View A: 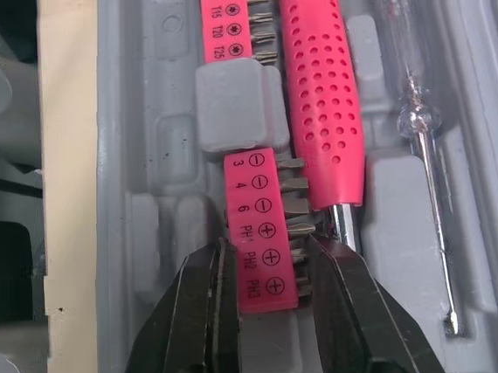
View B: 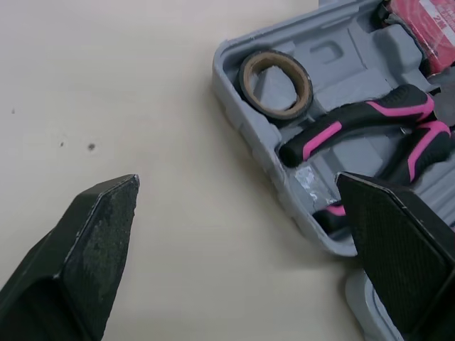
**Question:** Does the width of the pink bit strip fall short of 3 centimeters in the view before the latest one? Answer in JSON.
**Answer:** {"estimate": true}

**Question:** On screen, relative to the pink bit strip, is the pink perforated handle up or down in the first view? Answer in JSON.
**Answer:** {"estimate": "up"}

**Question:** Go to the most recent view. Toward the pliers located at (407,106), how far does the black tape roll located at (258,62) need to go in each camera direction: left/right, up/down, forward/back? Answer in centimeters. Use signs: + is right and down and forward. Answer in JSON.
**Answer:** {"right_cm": 8.7, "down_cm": 2.3, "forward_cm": 0.6}

